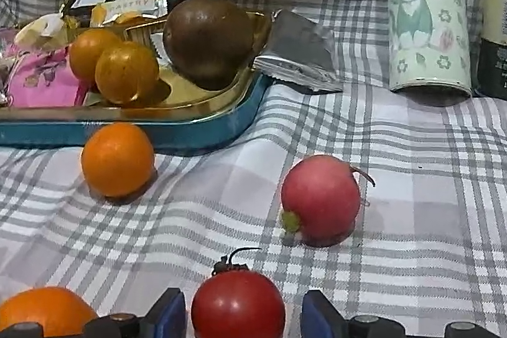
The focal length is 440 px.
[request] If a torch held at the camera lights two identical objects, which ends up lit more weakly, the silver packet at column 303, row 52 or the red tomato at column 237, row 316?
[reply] The silver packet.
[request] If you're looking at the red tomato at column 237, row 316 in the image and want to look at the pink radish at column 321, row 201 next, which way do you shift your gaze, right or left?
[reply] Right.
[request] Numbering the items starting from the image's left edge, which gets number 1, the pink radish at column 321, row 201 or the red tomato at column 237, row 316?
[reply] The red tomato.
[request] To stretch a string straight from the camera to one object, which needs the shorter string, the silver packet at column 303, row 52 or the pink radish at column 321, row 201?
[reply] The pink radish.
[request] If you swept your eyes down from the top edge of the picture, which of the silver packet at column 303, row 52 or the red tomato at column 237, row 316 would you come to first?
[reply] The silver packet.
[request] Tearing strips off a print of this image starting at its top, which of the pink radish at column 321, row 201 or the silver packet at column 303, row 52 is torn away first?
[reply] The silver packet.
